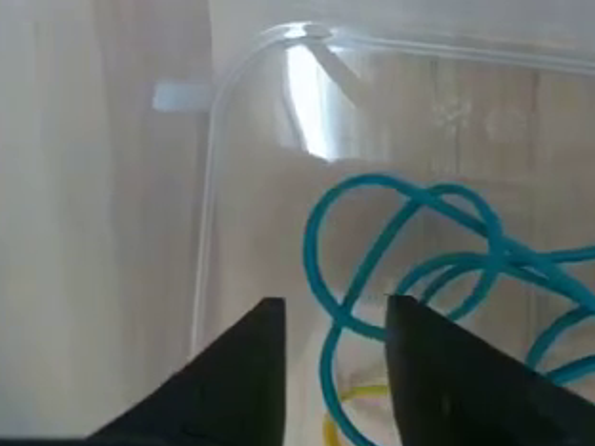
Let me know the depth of the point at x=18, y=132. I need it in centimeters. About 14.5 cm.
Estimate how far from the lens the point at x=477, y=79 is. I need it in centimeters. About 12.0 cm.
Distance of the point at x=363, y=132 from the lens? I need it in centimeters. About 12.7 cm.
How much is the distance from the point at x=18, y=132 to the point at x=477, y=79? I need it in centimeters. About 10.5 cm.
What's the range from the camera to the point at x=210, y=33? I need it in centimeters. About 13.0 cm.
Which is more close to camera, the point at x=161, y=307 or the point at x=414, y=182? The point at x=414, y=182.
